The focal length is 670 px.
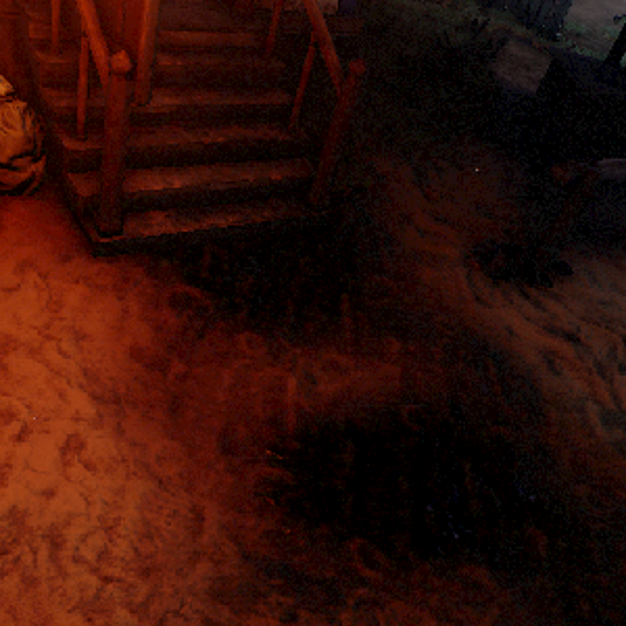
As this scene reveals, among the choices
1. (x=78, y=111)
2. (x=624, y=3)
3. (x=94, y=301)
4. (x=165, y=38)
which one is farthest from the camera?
(x=624, y=3)

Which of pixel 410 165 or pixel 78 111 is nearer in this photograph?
pixel 78 111

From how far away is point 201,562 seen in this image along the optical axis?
262 centimetres

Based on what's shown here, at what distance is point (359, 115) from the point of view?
272 inches

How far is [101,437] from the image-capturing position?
116 inches

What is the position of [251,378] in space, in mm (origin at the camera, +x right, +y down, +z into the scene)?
(-342, 358, 3535)

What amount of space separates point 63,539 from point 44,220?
7.70ft

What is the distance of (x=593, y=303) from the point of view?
5.28m

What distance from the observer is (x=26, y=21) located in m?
4.31

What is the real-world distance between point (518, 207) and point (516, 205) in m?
0.03

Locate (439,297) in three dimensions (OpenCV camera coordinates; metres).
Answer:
(0.85, -0.10, 4.73)

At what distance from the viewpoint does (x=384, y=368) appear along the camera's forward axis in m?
3.93

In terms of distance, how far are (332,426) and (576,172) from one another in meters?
2.62

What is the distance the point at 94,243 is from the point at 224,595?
2263mm

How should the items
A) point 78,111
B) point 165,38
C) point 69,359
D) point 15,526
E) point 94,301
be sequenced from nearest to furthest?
point 15,526
point 69,359
point 94,301
point 78,111
point 165,38

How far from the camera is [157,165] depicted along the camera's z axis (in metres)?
4.45

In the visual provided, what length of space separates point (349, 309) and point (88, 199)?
1748 mm

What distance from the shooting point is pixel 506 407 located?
3958 millimetres

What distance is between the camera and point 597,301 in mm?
5312

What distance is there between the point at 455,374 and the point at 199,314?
62.0 inches

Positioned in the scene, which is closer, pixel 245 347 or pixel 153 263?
pixel 245 347

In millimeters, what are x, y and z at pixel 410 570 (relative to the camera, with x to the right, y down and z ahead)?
(411, 1126, 2891)

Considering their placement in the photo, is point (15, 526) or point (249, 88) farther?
point (249, 88)
